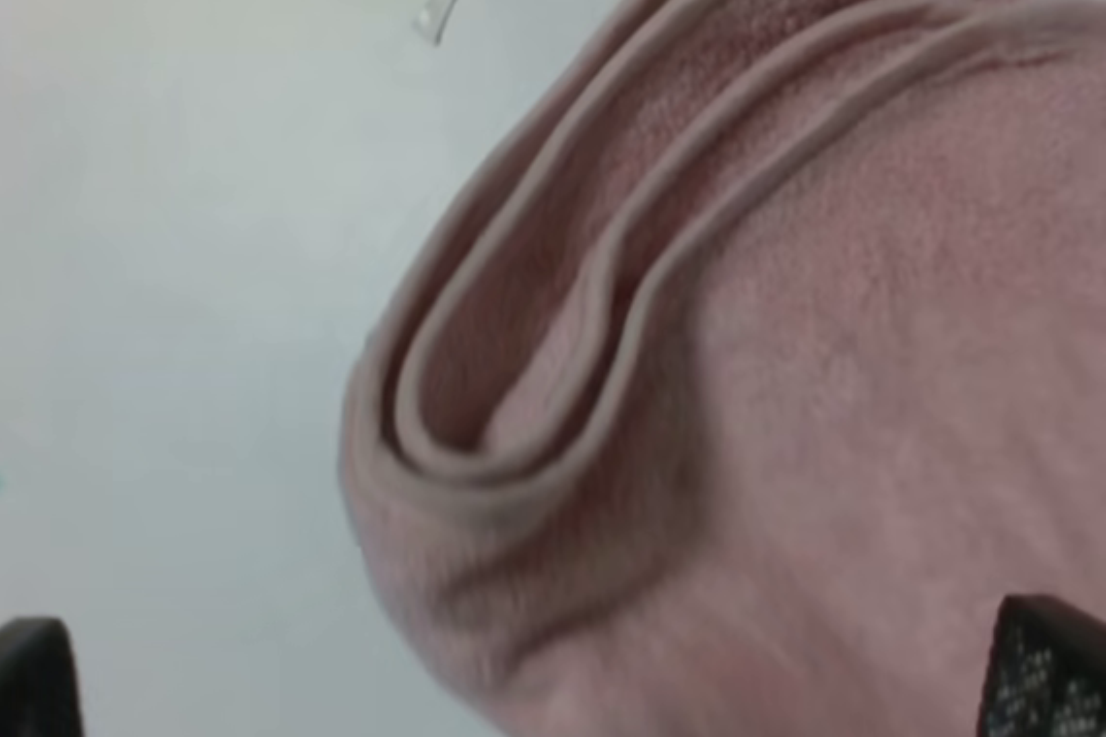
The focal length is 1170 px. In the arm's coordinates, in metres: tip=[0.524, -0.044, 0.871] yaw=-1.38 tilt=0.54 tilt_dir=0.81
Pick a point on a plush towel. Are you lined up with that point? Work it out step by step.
Plush towel: pixel (724, 419)
Going straight down, the gripper lands at: (716, 565)
Error right in the picture ≈ 0.002 m
Error up in the picture ≈ 0.031 m
Picture right, in the arm's axes = (cos(yaw), sin(yaw)) = (cos(-1.38), sin(-1.38)) = (0.190, -0.982)
Picture up, in the arm's axes = (-sin(yaw), cos(yaw)) = (0.982, 0.190)
Move = error right × picture right + error up × picture up = 0.002 × (0.190, -0.982) + 0.031 × (0.982, 0.190) = (0.031, 0.004) m
New position = tip + move = (0.524, -0.044) + (0.031, 0.004) = (0.555, -0.040) m
Distance to move = √(0.031² + 0.004²) = 0.031 m
Lined up (within 0.02 m)? 0.031 ≥ 0.02, so no
